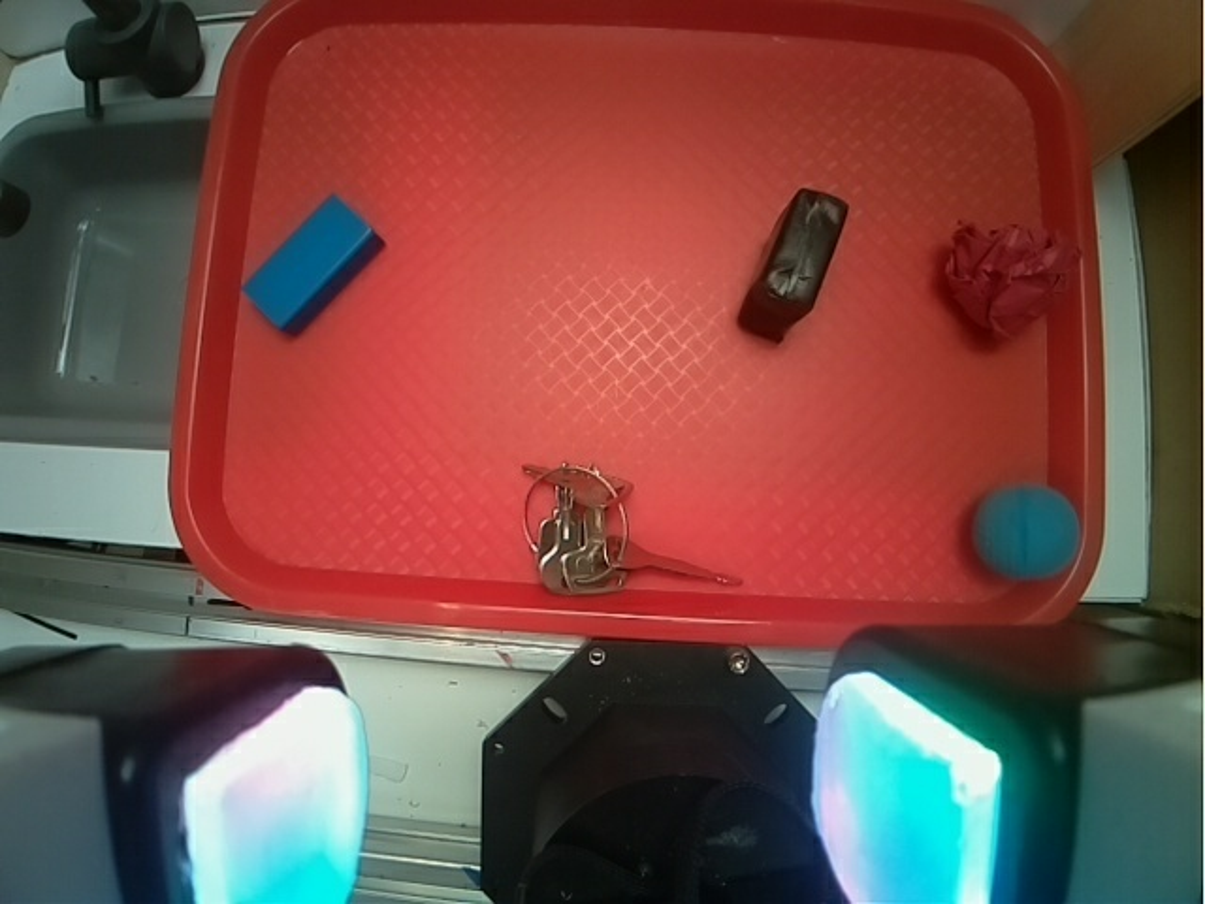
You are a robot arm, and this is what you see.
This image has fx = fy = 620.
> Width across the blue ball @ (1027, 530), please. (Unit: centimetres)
roughly 4.3 cm
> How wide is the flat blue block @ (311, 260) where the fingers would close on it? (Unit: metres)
roughly 0.034 m
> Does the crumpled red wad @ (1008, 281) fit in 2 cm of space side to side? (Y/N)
N
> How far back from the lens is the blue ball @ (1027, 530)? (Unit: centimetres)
roughly 25.1 cm
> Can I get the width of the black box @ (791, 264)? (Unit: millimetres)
roughly 23 mm
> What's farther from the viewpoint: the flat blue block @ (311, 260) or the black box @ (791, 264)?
the flat blue block
